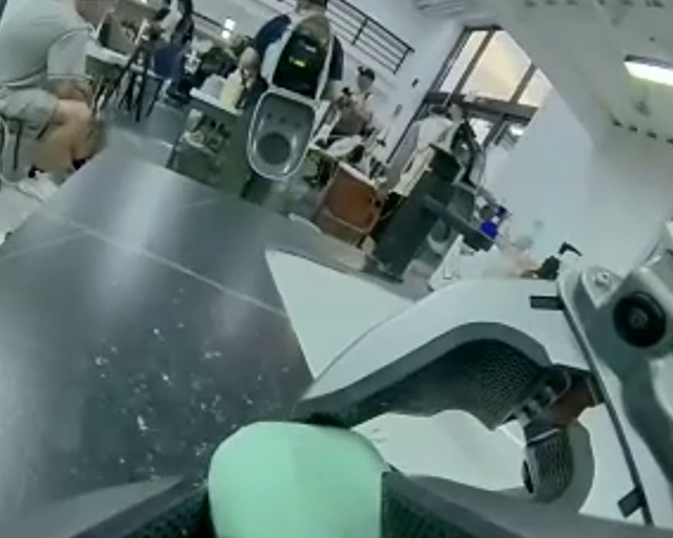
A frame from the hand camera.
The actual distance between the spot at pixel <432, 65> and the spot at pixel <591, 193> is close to 4.98 m.
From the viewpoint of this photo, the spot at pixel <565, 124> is 4.22 m away.
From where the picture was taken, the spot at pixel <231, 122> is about 2.23 m away.
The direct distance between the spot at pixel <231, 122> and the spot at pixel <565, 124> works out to 4.28 m.
